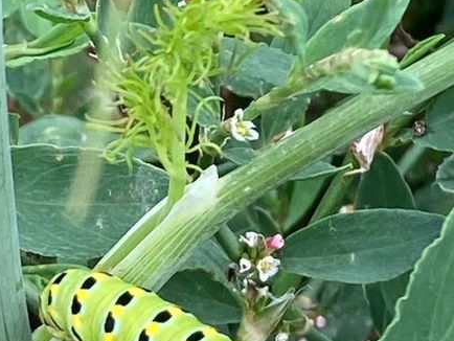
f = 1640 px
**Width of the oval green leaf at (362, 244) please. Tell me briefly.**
About 0.9 cm across.

